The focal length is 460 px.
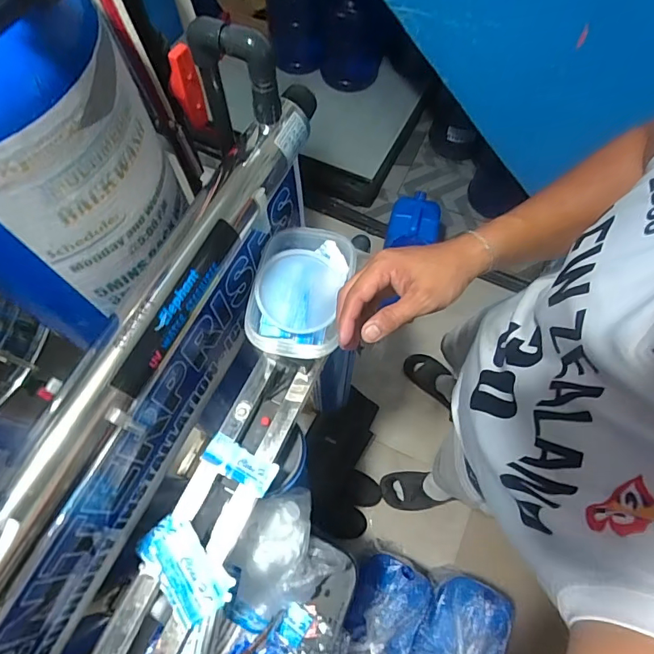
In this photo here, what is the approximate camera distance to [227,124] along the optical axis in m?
0.544

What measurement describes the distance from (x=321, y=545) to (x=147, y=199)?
22.89 inches

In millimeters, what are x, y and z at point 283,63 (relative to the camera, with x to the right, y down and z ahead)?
(-211, -1280, 2213)

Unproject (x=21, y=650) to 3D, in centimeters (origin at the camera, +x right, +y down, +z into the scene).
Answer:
(-28.8, 30.5, 42.9)

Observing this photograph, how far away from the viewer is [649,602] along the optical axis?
0.619 feet

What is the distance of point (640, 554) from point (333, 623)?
2.030 feet

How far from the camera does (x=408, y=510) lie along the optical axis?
1.468 meters

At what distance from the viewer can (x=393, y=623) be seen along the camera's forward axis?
1.008 metres

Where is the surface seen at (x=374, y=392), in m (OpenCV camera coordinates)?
(0.165, 0.228, 1.583)

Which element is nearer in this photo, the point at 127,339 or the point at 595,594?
the point at 595,594

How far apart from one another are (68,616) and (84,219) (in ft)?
1.386

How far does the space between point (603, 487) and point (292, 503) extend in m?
0.514

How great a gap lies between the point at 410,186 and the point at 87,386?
1847mm

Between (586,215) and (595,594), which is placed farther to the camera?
(586,215)

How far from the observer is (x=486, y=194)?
1.731 m

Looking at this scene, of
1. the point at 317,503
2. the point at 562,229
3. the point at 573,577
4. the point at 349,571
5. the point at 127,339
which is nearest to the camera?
the point at 573,577

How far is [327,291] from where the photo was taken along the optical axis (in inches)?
22.75

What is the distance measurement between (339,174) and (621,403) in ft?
5.562

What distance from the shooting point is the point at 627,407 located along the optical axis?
26.5 centimetres

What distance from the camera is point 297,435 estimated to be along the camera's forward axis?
644mm

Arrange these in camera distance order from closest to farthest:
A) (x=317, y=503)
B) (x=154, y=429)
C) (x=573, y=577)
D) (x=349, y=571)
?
(x=573, y=577)
(x=154, y=429)
(x=349, y=571)
(x=317, y=503)

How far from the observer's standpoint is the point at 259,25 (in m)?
2.217

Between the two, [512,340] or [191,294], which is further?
[512,340]
